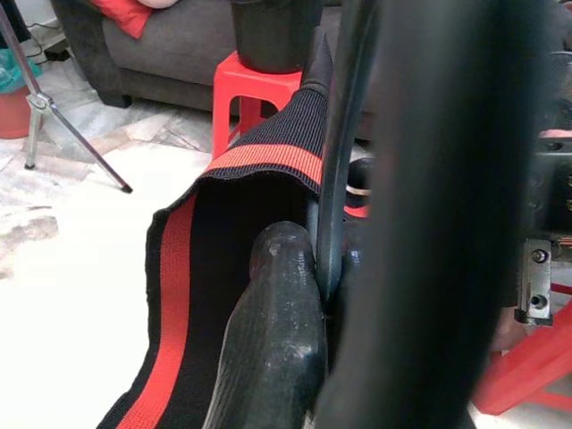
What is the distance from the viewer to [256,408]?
0.230ft

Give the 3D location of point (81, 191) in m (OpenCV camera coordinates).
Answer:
(-0.671, -0.069, 1.180)

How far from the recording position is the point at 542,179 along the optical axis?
7.53 inches

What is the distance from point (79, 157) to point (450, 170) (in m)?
1.476

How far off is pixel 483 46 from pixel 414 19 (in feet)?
0.038

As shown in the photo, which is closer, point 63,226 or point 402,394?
point 402,394

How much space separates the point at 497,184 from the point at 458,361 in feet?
0.102

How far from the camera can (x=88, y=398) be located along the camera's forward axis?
2.507ft

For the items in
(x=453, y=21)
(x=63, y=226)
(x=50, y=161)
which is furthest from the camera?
(x=50, y=161)

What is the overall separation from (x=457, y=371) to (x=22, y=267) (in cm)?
118.1

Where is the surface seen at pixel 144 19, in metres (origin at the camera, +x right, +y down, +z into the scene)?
(-0.495, -0.676, 1.255)

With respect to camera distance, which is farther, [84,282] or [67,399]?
[84,282]

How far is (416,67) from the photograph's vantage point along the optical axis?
0.058 metres

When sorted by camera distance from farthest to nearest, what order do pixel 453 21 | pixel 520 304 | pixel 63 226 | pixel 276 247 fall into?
1. pixel 63 226
2. pixel 520 304
3. pixel 276 247
4. pixel 453 21

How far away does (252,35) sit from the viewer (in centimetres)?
91.9

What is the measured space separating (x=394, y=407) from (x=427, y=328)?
1.8 centimetres

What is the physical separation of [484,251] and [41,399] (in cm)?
97.1

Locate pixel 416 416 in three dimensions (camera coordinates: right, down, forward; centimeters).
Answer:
(2.4, 3.8, 6.7)

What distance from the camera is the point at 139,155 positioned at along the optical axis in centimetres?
132.8

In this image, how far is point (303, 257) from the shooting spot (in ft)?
0.252

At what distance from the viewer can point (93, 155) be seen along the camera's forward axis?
1.102 m

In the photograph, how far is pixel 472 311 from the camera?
0.198ft

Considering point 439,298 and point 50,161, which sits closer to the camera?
point 439,298
